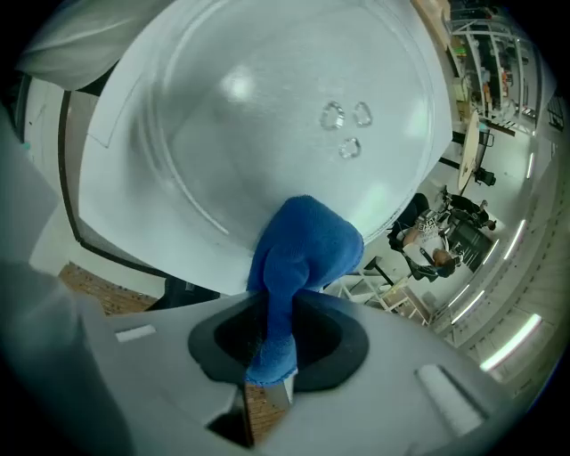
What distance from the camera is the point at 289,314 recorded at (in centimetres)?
8.9

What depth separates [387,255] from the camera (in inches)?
100.73

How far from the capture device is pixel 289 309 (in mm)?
89

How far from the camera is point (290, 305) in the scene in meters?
0.09

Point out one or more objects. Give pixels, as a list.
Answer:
- blue cloth [303,255]
- plate [268,107]

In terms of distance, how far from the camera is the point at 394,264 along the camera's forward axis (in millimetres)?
3070

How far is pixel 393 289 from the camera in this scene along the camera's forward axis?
1.85 meters

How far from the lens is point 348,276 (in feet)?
6.85
